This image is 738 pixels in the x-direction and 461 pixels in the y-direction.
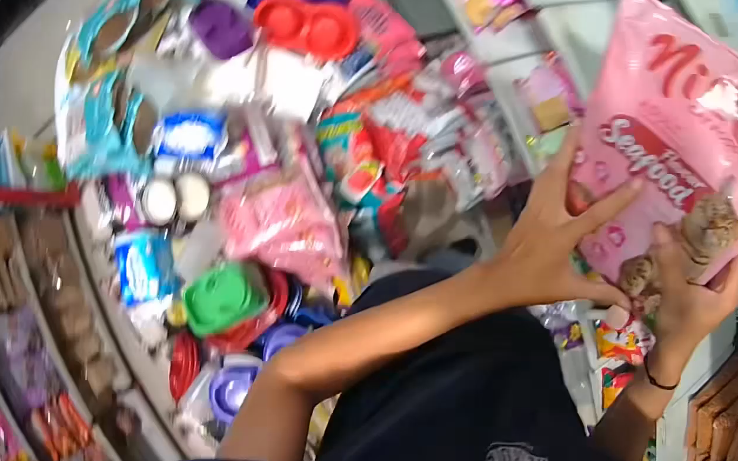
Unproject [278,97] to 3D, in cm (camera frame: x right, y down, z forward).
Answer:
(-24.2, -35.4, 89.5)

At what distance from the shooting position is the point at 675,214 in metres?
0.20

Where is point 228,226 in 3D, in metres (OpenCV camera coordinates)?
(-0.361, -0.012, 0.880)

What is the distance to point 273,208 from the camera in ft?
2.79

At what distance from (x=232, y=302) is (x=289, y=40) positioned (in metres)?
0.67

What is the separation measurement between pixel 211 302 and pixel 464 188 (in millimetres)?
883

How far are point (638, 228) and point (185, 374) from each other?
1.08m

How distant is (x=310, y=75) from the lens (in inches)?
35.53

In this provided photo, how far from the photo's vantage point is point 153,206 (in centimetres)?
83.5

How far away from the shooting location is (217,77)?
75.7 centimetres

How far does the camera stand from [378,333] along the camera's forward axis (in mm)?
339

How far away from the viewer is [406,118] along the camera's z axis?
1.04m

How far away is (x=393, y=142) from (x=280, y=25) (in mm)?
470

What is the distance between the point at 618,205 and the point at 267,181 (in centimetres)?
78.9

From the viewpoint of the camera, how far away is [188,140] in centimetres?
70.8

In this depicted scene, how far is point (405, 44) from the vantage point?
3.012 ft

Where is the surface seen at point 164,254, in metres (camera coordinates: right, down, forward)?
(-0.516, 0.055, 0.803)
